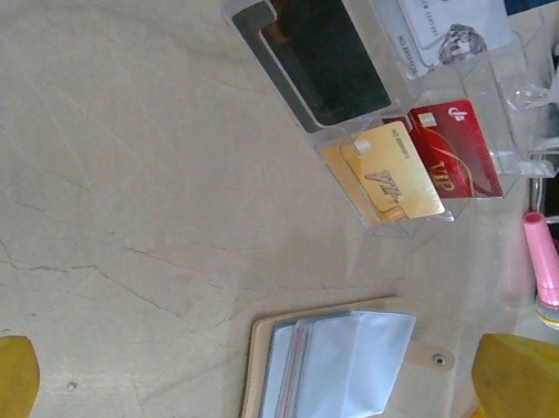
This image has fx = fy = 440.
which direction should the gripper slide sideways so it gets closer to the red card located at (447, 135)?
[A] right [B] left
A
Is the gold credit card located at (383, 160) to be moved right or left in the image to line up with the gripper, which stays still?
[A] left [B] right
A
